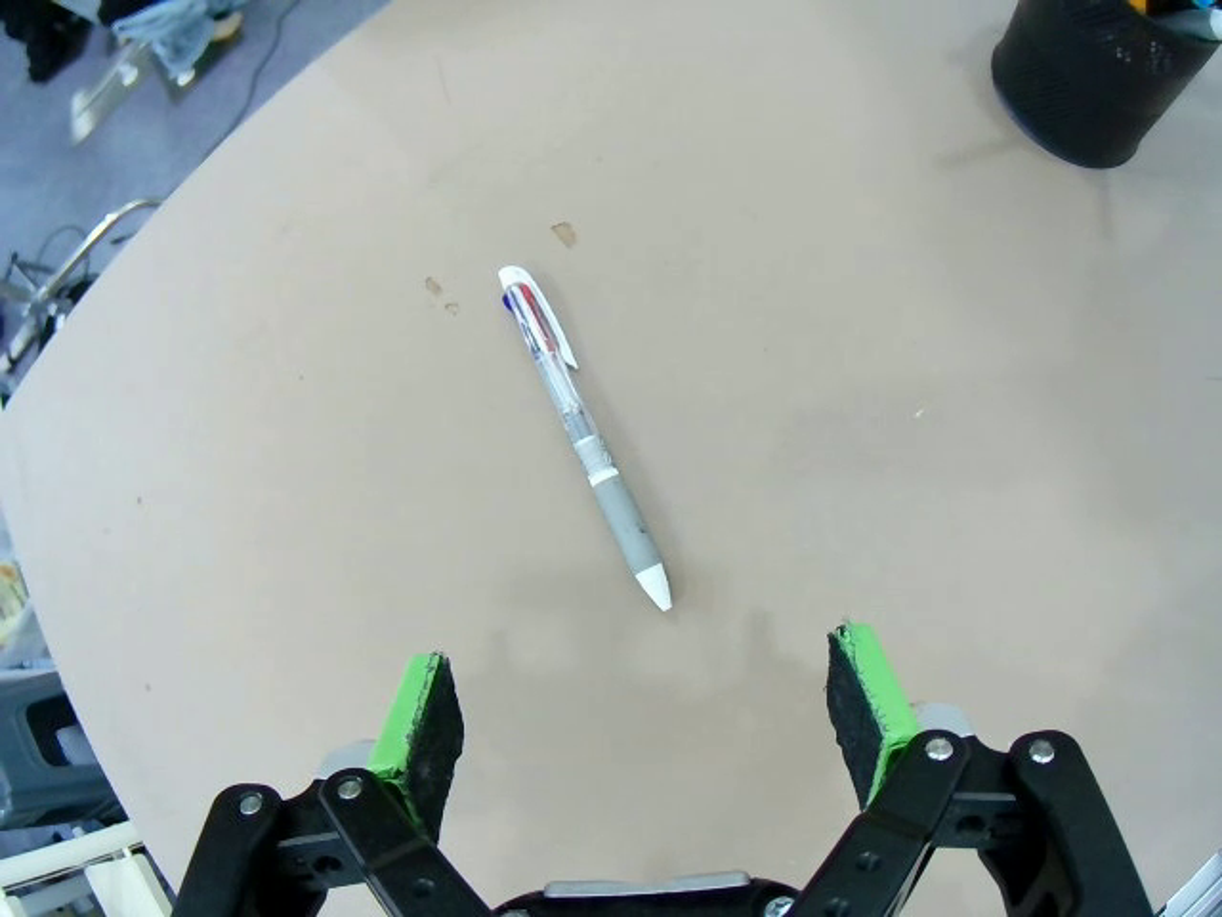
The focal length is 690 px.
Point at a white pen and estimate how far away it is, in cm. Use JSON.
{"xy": [583, 436], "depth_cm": 24.7}
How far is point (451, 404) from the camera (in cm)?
26.6
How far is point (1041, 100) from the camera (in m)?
0.212
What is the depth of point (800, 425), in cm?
24.2
